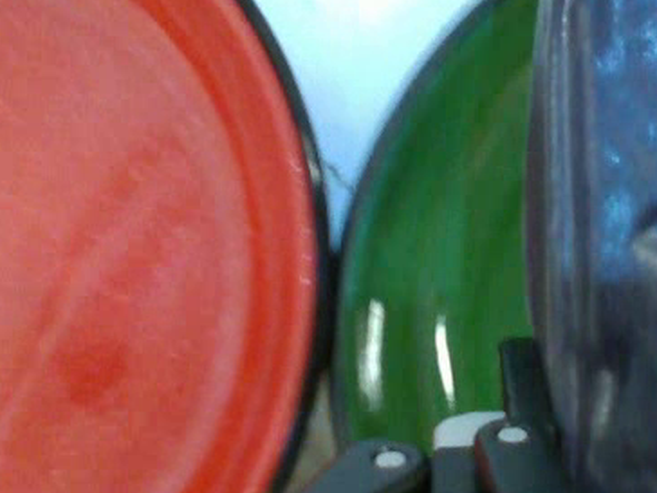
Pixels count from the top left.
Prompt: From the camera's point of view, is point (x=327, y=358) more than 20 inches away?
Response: No.

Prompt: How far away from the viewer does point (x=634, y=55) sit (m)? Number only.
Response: 0.136

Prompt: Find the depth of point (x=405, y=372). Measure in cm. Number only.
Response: 26.9

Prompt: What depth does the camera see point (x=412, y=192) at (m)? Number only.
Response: 0.271

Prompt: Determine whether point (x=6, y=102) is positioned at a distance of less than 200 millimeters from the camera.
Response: No.

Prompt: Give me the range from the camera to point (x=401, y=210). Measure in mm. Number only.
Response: 270

